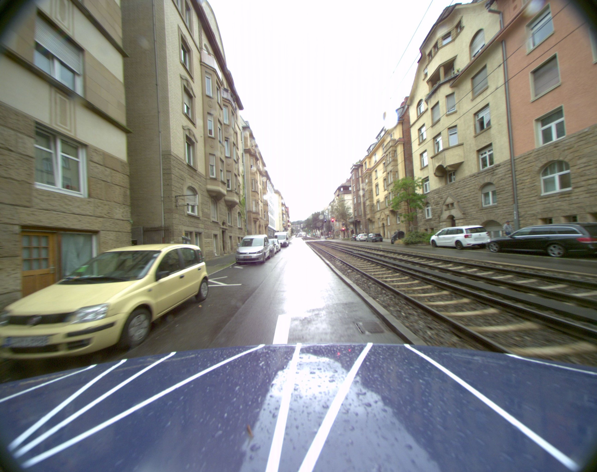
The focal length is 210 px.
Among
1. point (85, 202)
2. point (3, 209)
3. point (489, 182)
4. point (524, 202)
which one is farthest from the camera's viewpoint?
point (489, 182)

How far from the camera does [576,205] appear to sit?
1219cm

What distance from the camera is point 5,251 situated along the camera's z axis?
4889 millimetres

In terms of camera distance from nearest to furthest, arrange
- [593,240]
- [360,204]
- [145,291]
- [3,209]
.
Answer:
[145,291] < [3,209] < [593,240] < [360,204]

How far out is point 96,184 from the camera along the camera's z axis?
23.7 feet

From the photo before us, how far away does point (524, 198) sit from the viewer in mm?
14972

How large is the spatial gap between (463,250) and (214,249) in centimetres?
1844

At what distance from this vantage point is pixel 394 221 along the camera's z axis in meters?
35.5

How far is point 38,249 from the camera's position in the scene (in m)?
5.65

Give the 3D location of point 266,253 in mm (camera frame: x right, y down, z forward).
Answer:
(-2207, 1002, 14027)

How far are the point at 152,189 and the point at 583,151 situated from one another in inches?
946

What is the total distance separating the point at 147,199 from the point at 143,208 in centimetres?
56

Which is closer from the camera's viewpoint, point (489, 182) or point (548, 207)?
point (548, 207)

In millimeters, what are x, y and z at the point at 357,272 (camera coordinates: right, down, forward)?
(2379, 1418, 8685)

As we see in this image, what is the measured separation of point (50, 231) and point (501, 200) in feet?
83.6

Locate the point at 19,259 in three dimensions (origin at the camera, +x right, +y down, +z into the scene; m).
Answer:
(-7.06, 0.54, 5.29)

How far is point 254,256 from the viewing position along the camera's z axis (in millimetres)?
12226

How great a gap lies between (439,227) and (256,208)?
24.4 metres

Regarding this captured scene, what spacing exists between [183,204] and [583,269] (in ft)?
58.9

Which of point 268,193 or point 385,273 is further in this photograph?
point 268,193

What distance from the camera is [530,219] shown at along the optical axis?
14.6 meters

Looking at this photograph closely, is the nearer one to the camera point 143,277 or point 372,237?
point 143,277

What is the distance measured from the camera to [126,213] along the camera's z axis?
833 cm
